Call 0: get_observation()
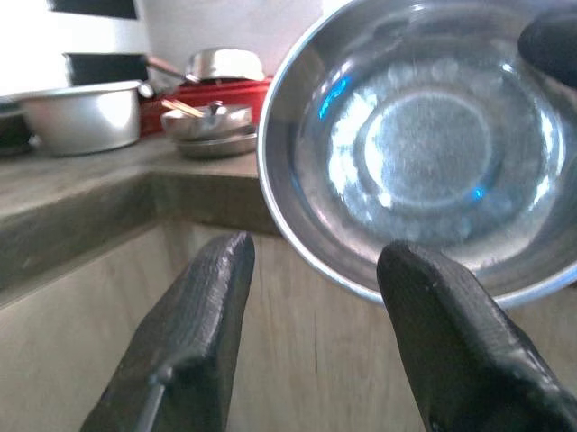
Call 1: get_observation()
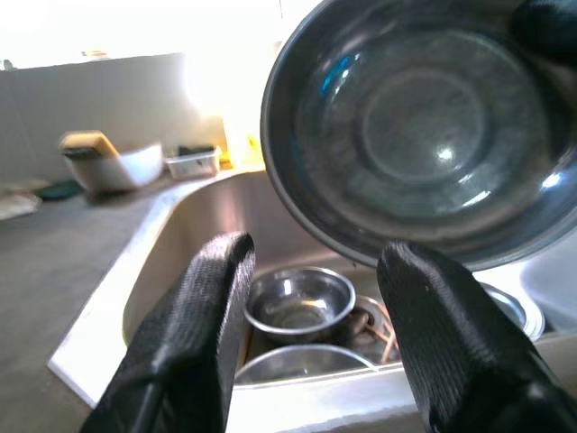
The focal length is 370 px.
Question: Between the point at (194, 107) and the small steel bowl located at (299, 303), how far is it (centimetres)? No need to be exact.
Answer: About 37cm.

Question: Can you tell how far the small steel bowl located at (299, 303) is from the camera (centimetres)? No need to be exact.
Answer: About 57cm.

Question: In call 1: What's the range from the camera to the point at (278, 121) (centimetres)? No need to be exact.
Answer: About 18cm.

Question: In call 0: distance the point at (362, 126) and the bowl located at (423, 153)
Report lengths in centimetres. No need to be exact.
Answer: About 3cm.

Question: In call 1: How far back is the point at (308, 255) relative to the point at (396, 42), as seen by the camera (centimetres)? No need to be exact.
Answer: About 47cm.

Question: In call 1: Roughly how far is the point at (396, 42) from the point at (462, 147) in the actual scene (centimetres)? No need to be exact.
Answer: About 6cm.

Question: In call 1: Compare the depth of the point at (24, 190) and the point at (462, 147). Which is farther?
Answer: The point at (24, 190).

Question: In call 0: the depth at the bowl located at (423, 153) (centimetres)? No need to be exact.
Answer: About 17cm.

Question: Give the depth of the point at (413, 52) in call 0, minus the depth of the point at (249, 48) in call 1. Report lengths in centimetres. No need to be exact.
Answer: -44cm.

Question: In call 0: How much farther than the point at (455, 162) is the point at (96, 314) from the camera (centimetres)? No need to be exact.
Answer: About 33cm.

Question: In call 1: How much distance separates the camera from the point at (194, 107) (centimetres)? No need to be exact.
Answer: About 63cm.

